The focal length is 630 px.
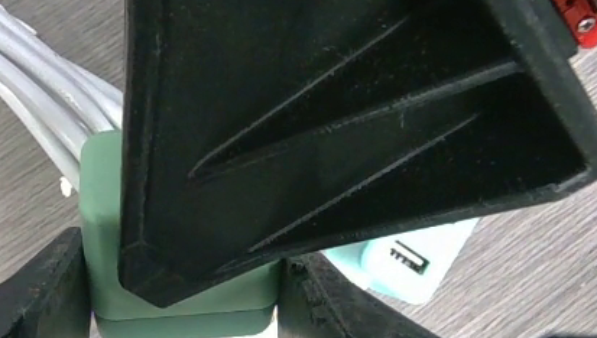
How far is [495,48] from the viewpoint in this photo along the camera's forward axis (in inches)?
2.88

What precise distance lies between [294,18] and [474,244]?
228 mm

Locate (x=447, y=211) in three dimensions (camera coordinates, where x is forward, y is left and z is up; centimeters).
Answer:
(9.3, -2.0, -0.6)

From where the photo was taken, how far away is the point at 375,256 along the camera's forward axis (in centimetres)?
18.9

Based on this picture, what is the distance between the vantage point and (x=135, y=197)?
0.300ft

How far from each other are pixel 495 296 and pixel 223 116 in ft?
0.764

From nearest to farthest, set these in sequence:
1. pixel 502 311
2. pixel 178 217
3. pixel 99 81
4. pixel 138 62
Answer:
pixel 138 62 < pixel 178 217 < pixel 99 81 < pixel 502 311

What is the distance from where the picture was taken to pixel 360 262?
18.9cm

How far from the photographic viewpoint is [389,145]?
94 millimetres

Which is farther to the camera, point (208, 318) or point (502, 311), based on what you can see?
point (502, 311)

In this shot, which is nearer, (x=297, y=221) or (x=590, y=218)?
(x=297, y=221)

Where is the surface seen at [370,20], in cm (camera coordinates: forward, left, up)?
(7.9, -0.8, 1.8)

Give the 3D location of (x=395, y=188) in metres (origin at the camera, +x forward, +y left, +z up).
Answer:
(0.098, -0.014, -0.003)

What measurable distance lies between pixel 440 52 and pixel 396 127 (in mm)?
16

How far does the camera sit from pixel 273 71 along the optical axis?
0.266ft

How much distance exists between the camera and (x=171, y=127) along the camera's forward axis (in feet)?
0.273

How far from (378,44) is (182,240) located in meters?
0.044

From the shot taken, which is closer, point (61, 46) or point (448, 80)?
point (448, 80)

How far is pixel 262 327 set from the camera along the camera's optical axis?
138 millimetres

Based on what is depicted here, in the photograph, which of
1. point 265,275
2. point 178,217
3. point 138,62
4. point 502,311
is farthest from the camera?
point 502,311

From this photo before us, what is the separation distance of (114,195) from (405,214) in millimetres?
51

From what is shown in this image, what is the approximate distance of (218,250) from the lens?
10.4 cm
